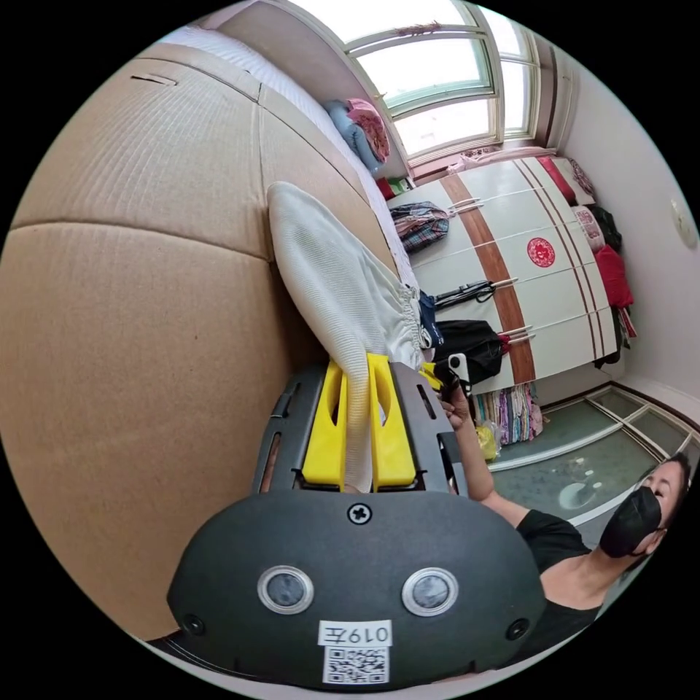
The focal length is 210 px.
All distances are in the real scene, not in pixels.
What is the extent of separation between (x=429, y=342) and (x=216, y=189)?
101.8 cm

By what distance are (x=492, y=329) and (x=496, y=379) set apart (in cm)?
57.7

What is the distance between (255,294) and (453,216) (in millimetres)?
2817

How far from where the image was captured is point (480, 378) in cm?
199.2

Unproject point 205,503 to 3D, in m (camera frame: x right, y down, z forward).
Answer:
(-0.102, 0.104, 0.097)

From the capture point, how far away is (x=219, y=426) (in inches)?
5.06

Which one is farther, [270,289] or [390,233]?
[390,233]

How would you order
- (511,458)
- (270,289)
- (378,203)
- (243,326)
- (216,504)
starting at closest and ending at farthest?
(216,504)
(243,326)
(270,289)
(378,203)
(511,458)

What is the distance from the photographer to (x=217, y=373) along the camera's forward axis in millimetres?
139

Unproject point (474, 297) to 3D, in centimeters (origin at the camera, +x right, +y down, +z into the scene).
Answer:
(138.0, -63.4, 205.5)

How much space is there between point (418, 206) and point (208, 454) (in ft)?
9.258

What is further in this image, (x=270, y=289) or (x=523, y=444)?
(x=523, y=444)

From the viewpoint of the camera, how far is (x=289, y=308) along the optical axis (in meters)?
0.230

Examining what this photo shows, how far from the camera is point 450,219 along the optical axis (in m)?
2.064

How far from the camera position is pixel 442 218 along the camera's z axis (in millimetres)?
1990

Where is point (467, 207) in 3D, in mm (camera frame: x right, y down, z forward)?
(1431, -1823, 1941)

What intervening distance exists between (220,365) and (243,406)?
0.038 meters

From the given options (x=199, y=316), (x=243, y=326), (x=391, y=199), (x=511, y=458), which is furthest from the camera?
(x=391, y=199)

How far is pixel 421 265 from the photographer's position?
2.308m

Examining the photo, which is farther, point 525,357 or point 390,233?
point 525,357

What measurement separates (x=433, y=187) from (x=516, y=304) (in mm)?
1841

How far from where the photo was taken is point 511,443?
2038 mm

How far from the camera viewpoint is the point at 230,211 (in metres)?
0.173
